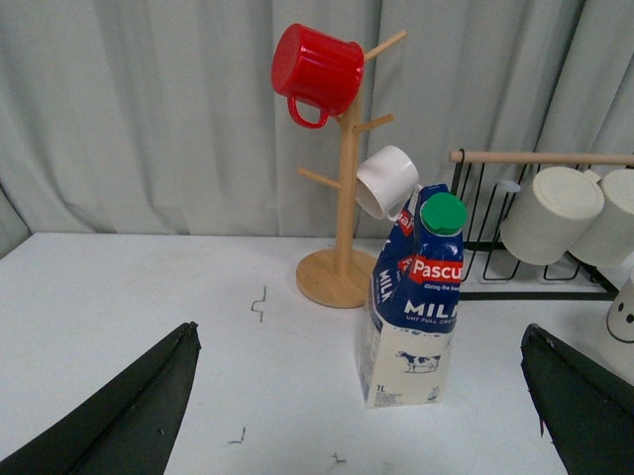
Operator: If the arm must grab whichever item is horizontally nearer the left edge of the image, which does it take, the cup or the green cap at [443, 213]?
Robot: the cup
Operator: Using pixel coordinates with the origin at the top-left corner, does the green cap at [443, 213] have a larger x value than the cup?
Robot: yes
